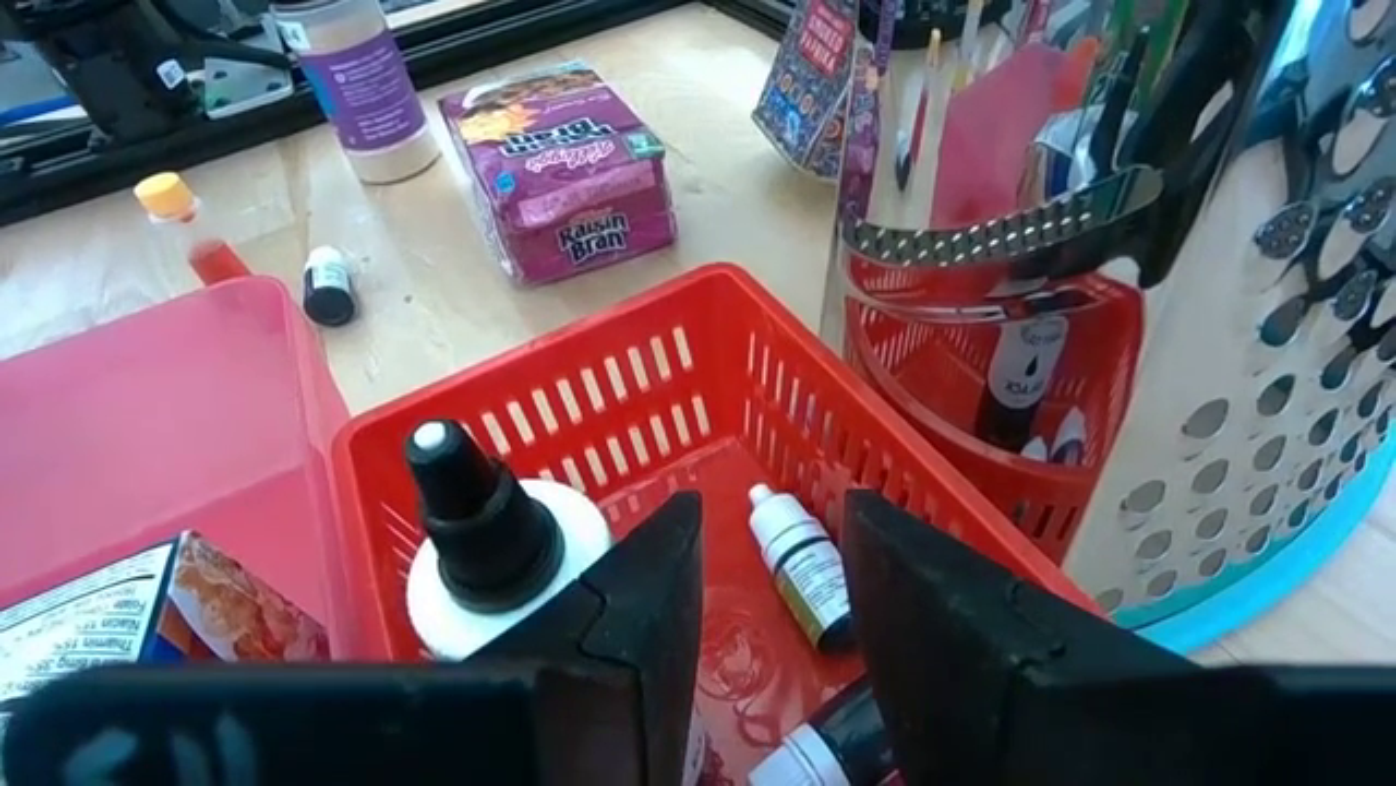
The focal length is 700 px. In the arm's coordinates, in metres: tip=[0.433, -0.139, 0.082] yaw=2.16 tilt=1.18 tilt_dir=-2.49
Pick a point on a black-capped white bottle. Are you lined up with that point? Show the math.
Black-capped white bottle: at (485, 536)
Going straight down, the gripper lands at: (793, 717)
Gap right in the image: about -0.032 m
Gap up in the image: about -0.019 m, ignoring height (the point only appears above the landing spot because of the viewpoint)
Image right, in the arm's axes = (cos(yaw), sin(yaw)) = (cos(2.16), sin(2.16)) = (-0.556, 0.831)
Image up, in the arm's axes = (-sin(yaw), cos(yaw)) = (-0.831, -0.556)
Move = gap right * image right + gap up * image up = -0.032 * (-0.556, 0.831) + (-0.019) * (-0.831, -0.556) = (0.034, -0.016) m
New position = tip + move = (0.433, -0.139) + (0.034, -0.016) = (0.467, -0.155) m
Distance to move = sqrt(0.034^2 + (-0.016)^2) = 0.038 m
Lined up (within 0.02 m)? 0.038 >= 0.02, so no
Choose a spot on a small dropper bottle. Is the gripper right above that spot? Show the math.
Small dropper bottle: at (797, 562)
Going straight down, the gripper lands at: (793, 717)
Gap right in the image: about 0.004 m
Gap up in the image: about 0.028 m
Image right, in the arm's axes = (cos(yaw), sin(yaw)) = (cos(2.16), sin(2.16)) = (-0.556, 0.831)
Image up, in the arm's axes = (-sin(yaw), cos(yaw)) = (-0.831, -0.556)
Move = gap right * image right + gap up * image up = 0.004 * (-0.556, 0.831) + 0.028 * (-0.831, -0.556) = (-0.025, -0.012) m
New position = tip + move = (0.433, -0.139) + (-0.025, -0.012) = (0.408, -0.151) m
Distance to move = sqrt((-0.025)^2 + (-0.012)^2) = 0.028 m
Lined up (within 0.02 m)? 0.028 >= 0.02, so no
